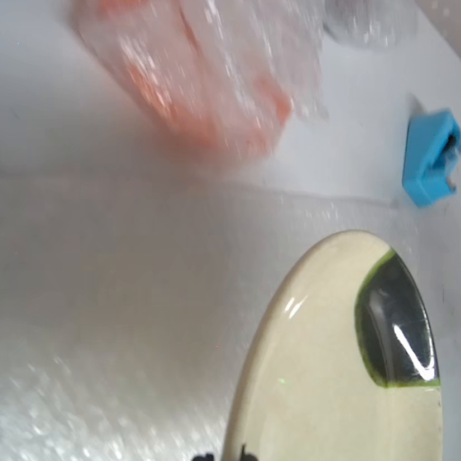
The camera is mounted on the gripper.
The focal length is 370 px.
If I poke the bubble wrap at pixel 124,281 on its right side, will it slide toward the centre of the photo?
No.

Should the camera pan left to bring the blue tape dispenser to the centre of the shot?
No.

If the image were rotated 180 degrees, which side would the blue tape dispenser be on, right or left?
Left.

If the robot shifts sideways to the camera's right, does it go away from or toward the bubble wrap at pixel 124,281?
Away from.

